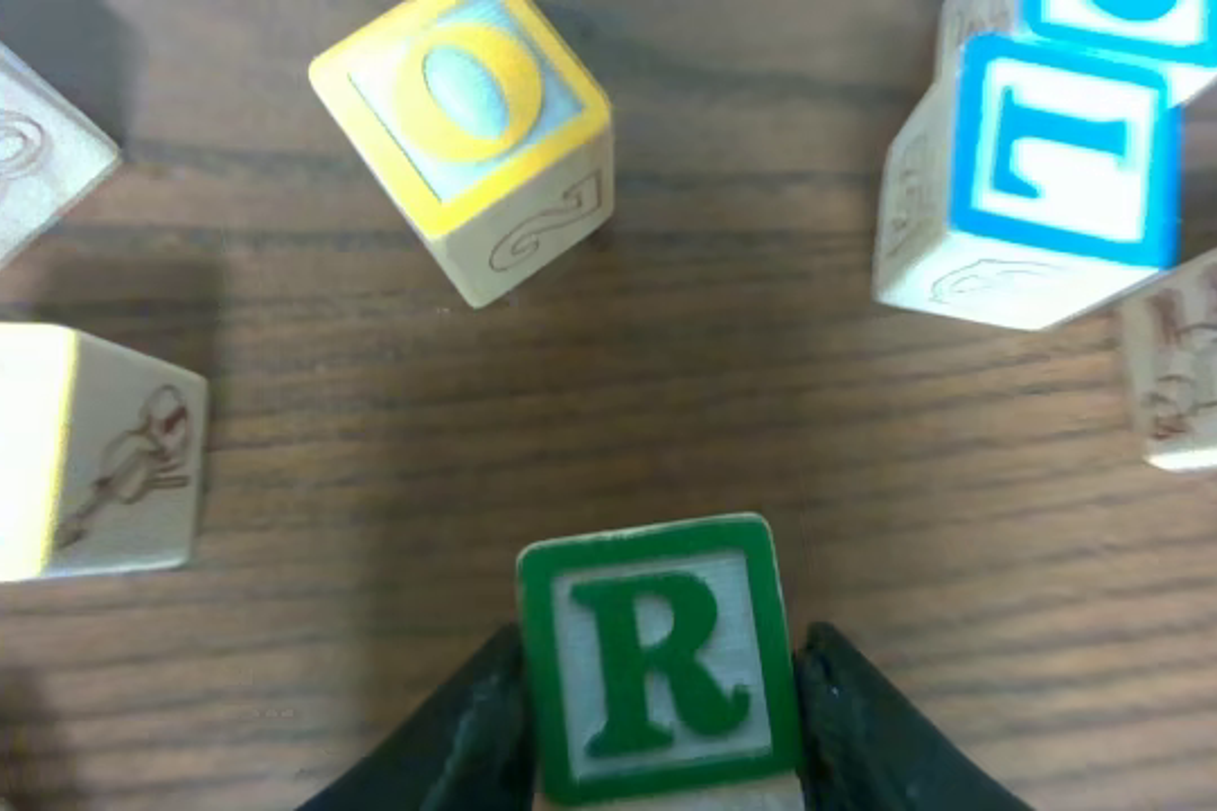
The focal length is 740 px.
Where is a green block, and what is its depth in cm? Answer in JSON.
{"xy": [656, 631], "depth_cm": 8.0}
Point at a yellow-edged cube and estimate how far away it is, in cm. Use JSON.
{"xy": [460, 93], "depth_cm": 9.2}
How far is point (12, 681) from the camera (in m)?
0.106
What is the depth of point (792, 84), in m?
0.128
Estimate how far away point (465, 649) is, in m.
0.110
